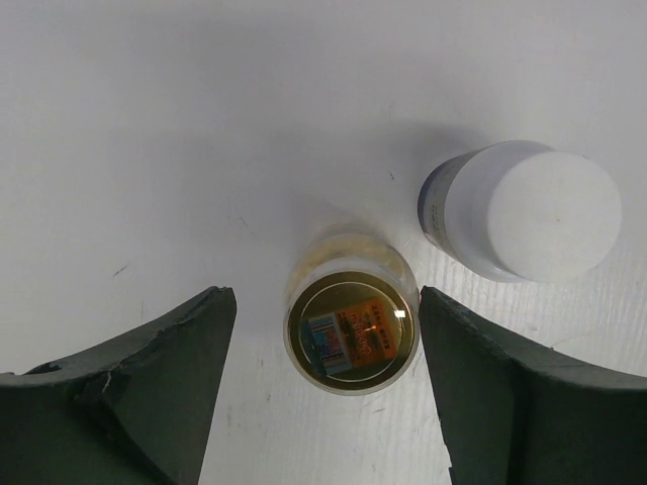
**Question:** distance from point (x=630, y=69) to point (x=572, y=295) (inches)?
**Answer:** About 4.4 in.

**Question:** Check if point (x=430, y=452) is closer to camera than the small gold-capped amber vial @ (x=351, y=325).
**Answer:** No.

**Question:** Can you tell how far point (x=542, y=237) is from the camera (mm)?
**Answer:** About 113 mm.

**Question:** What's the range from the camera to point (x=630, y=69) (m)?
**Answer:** About 0.186 m.

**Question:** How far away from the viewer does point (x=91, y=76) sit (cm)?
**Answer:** About 20.1 cm.

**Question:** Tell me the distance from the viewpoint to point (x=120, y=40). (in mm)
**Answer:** About 198 mm.

